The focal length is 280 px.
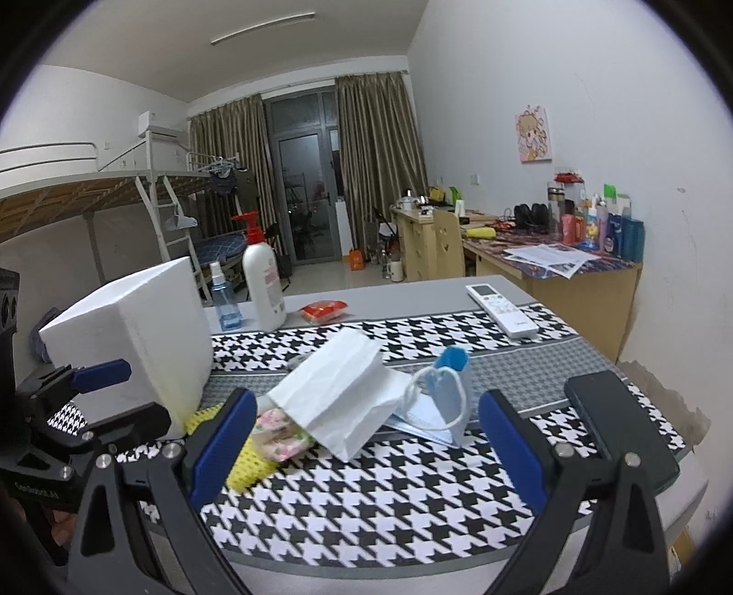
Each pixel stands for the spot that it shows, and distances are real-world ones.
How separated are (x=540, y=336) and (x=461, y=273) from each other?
77.8 centimetres

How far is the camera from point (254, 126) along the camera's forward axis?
3102 mm

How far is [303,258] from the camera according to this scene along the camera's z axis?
4103 mm

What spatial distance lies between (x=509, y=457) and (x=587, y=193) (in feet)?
4.220

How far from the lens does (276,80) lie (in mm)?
2871

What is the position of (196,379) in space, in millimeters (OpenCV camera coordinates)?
(-212, 84, 297)

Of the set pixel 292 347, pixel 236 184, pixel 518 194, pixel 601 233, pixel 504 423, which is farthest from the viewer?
pixel 236 184

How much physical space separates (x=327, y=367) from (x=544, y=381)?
0.234m

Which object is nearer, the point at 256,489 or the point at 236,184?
the point at 256,489

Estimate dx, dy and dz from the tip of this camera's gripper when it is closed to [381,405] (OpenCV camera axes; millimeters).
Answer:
(11, 42, 98)

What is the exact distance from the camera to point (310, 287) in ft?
10.102

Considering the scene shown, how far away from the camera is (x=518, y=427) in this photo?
0.079 meters

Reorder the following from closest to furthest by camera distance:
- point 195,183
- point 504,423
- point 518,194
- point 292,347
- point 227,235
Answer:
point 504,423 → point 292,347 → point 518,194 → point 195,183 → point 227,235

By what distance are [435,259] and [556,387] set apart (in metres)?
1.664

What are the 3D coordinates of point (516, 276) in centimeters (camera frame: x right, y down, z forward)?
(38.5, -9.1, 64.7)

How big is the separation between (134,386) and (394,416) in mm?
254

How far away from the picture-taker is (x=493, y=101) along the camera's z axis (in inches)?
51.89

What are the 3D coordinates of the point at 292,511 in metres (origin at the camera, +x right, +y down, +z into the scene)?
(-0.057, 0.150, 0.167)

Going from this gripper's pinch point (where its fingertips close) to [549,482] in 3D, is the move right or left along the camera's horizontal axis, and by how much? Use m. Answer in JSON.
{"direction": "right", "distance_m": 0.050}

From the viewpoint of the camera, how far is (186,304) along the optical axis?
30.5 centimetres

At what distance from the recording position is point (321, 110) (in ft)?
10.633

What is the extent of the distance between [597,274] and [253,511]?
932 mm

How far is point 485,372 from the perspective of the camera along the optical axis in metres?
0.296

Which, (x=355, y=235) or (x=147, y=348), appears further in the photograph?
(x=355, y=235)

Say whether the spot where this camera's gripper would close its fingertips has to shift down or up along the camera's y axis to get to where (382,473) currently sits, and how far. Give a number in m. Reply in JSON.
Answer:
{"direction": "down", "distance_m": 0.091}

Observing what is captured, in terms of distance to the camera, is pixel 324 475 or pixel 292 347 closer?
pixel 324 475

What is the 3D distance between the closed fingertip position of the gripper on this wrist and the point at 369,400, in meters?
0.113
